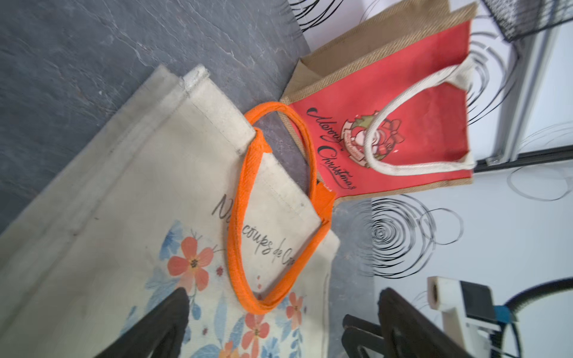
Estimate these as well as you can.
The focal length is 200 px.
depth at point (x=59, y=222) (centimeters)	11
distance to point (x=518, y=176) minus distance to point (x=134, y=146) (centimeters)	49
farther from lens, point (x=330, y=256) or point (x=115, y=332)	point (x=330, y=256)
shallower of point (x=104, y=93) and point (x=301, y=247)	point (x=104, y=93)
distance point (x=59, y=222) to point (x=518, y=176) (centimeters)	102
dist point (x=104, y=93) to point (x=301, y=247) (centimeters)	25
